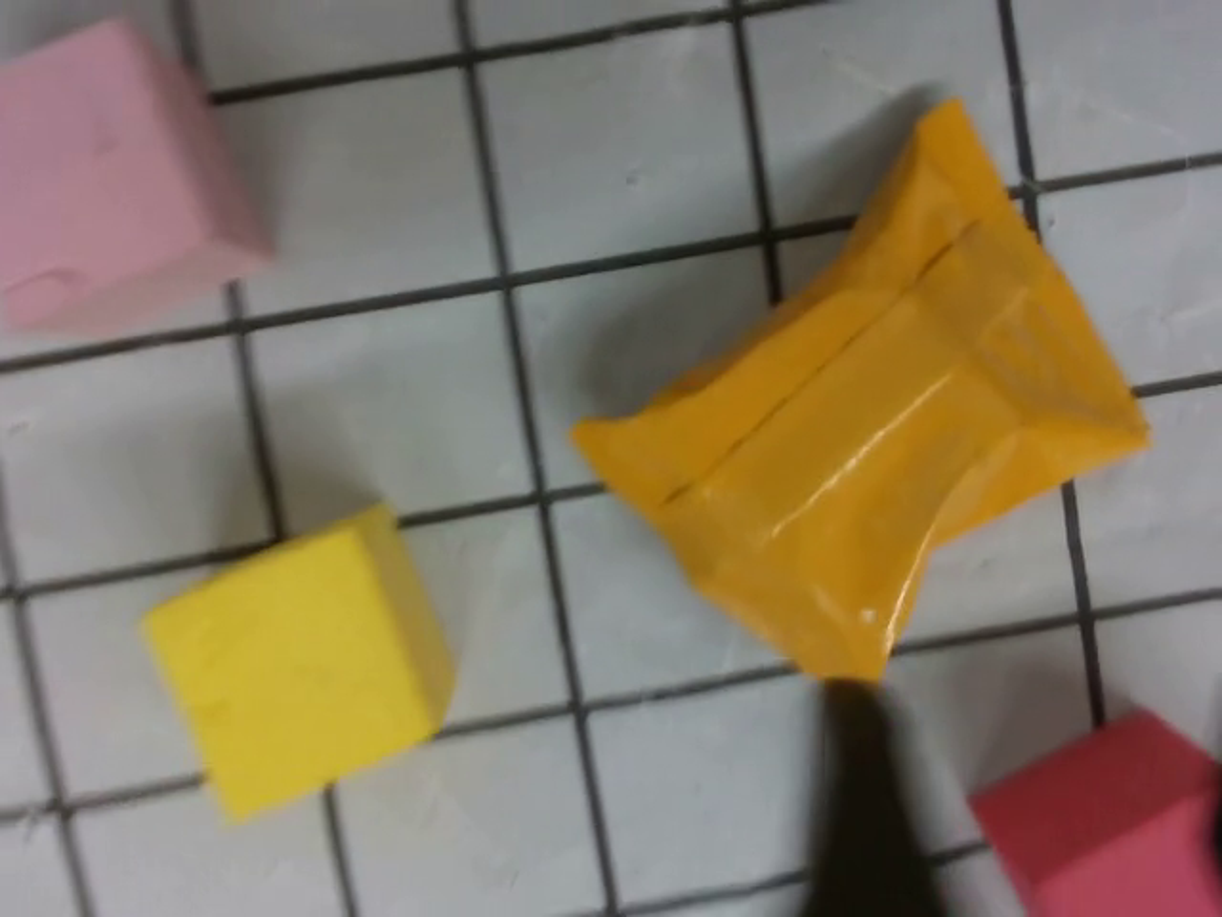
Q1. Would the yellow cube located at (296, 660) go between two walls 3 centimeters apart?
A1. No.

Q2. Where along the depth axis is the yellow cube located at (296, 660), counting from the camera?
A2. The camera sees the yellow cube located at (296, 660) at a depth of 17.8 centimeters.

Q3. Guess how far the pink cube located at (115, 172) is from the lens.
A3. The depth of the pink cube located at (115, 172) is 17.2 centimeters.

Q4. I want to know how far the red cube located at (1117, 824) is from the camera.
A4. The red cube located at (1117, 824) lies at roughly 19.1 centimeters from the camera.

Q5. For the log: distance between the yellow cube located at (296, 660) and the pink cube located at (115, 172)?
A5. The distance of the yellow cube located at (296, 660) from the pink cube located at (115, 172) is about 7.8 centimeters.

